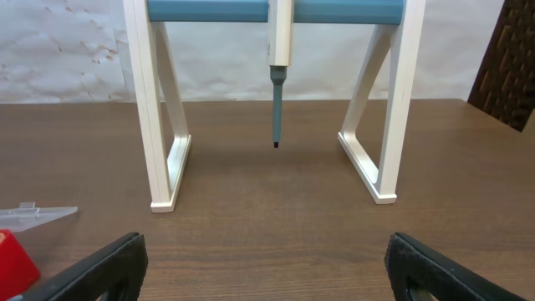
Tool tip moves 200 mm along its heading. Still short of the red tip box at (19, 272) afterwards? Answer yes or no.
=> no
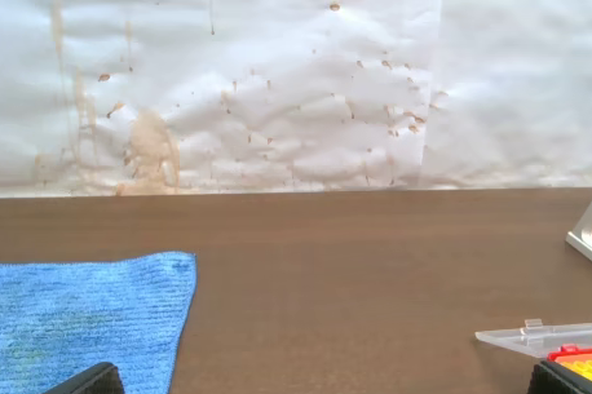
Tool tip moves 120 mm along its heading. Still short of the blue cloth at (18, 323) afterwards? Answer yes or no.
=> yes
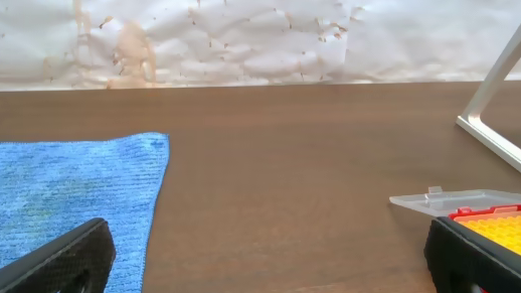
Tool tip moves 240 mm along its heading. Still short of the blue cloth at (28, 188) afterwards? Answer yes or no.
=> no
